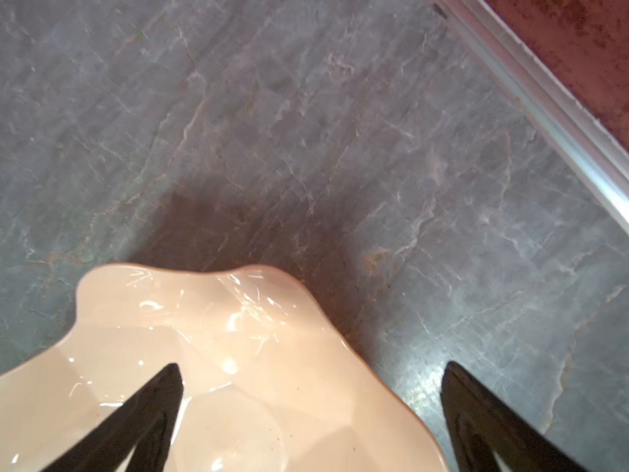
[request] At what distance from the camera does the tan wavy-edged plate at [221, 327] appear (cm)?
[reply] 18.4 centimetres.
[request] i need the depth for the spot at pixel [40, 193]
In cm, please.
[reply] 21.7 centimetres.
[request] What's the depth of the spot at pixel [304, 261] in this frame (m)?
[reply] 0.192 metres.
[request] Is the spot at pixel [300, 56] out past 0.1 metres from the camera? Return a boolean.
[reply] True
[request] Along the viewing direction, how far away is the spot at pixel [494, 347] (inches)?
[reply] 6.9 inches.
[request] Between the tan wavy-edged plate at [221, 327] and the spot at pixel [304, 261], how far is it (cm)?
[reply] 7.2 centimetres.
